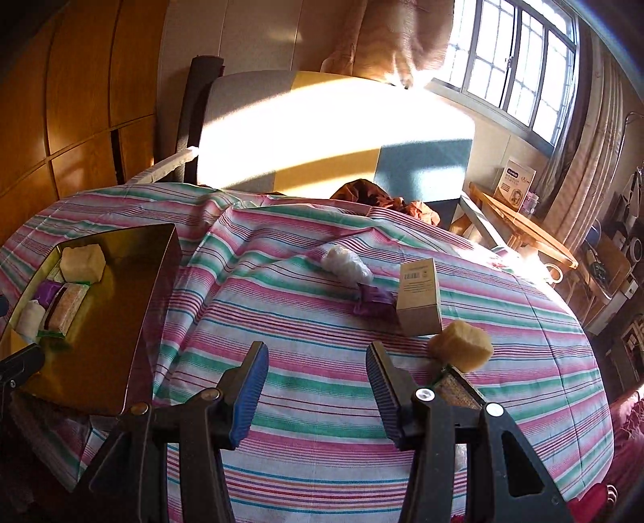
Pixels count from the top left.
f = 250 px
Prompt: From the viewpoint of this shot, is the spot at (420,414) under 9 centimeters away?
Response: Yep

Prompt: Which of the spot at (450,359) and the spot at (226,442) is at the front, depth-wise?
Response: That would be the spot at (226,442).

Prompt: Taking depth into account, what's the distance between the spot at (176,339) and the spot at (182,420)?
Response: They're about 21.1 centimeters apart.

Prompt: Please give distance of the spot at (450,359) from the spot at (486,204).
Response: Close to 98.9 centimeters.

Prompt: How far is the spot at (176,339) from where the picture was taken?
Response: Somewhere near 23.9 centimeters.

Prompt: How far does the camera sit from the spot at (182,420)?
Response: Its depth is about 6.1 centimeters.

